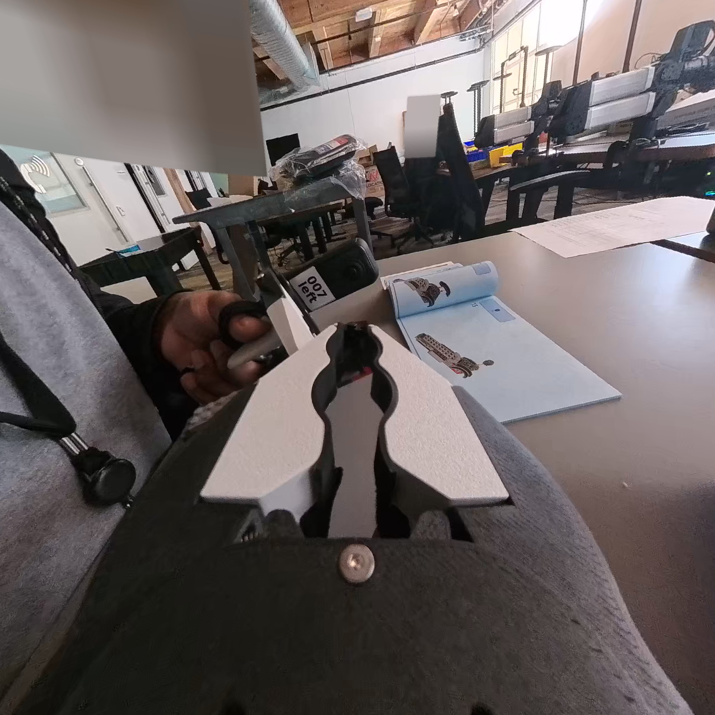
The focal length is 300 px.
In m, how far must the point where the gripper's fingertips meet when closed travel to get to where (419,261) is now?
0.445

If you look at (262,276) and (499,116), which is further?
(499,116)

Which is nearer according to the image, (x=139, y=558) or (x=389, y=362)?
(x=139, y=558)

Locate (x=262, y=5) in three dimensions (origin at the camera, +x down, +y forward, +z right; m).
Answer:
(-3.548, 3.026, -0.956)

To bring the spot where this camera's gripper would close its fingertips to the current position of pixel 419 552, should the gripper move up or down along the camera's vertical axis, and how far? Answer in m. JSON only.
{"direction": "down", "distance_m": 0.049}

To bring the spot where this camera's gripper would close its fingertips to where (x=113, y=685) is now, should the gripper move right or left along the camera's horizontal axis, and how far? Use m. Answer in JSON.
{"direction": "left", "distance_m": 0.030}

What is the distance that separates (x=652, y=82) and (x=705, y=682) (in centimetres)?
140.2

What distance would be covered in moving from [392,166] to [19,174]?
11.456 feet

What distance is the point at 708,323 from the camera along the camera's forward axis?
25.9cm

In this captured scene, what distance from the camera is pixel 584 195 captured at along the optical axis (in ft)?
12.464

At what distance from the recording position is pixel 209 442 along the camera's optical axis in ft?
0.248

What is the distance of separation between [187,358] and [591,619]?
0.280m

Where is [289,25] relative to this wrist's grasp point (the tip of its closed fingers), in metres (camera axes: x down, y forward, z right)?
(-4.570, 3.990, -0.932)

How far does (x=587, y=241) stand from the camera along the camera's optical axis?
465 mm

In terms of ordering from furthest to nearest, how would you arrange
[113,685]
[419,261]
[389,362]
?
[419,261]
[389,362]
[113,685]

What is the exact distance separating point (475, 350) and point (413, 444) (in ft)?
0.799

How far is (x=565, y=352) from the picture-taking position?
268 mm

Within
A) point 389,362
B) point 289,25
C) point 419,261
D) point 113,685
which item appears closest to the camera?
point 113,685

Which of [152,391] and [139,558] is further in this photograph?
[152,391]

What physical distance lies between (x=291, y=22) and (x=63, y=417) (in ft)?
19.987

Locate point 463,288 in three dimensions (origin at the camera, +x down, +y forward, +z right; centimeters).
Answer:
(-8.3, 36.2, 12.8)

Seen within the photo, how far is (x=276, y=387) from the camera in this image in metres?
0.094

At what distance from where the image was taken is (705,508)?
0.151 meters

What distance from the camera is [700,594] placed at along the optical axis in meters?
0.127

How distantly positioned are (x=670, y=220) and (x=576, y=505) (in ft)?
1.805

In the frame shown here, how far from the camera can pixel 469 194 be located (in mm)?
1251

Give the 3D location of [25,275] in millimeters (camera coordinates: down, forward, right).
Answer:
(-59, 214, -238)
